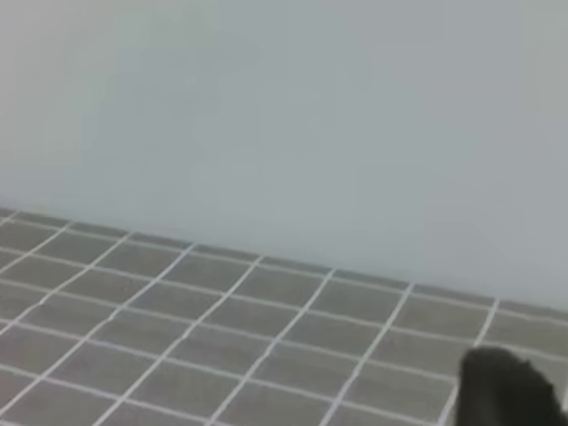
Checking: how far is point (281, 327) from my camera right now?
I'd estimate 0.510 meters.

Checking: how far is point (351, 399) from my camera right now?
I'd estimate 0.450 meters.

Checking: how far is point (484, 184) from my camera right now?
I'd estimate 0.526 meters.

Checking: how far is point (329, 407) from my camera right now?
I'd estimate 0.443 meters.

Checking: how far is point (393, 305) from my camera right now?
I'd estimate 0.533 meters.

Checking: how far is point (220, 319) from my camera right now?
I'd estimate 0.517 meters.

